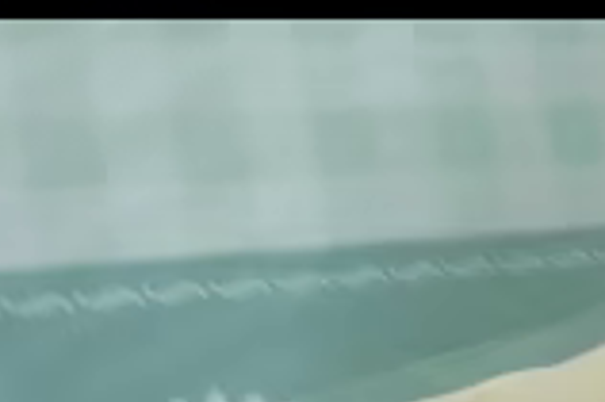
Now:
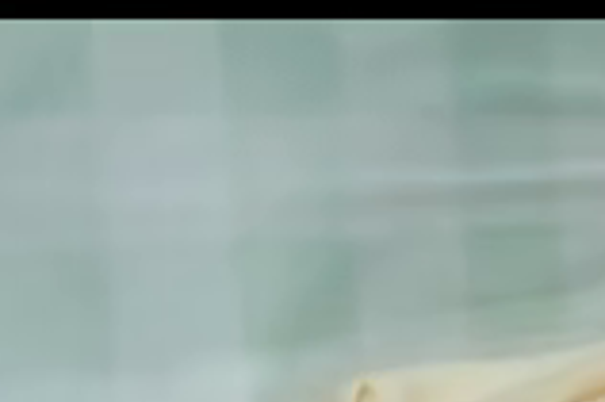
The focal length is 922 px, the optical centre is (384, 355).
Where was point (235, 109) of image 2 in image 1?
out of view
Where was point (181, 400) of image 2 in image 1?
out of view
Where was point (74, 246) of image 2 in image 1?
out of view
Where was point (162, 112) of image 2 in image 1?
out of view
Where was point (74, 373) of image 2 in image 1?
out of view
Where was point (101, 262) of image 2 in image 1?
out of view
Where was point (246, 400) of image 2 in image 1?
[10, 75]
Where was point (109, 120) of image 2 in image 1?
out of view
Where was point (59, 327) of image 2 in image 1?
out of view
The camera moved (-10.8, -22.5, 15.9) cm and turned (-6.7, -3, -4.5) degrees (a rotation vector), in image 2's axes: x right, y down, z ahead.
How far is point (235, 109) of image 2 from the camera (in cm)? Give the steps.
Match in image 1: out of view, so can't triangulate
Estimated depth ≈ 30.1 cm
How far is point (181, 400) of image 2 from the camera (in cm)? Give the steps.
Match in image 1: out of view, so can't triangulate
Estimated depth ≈ 29.2 cm
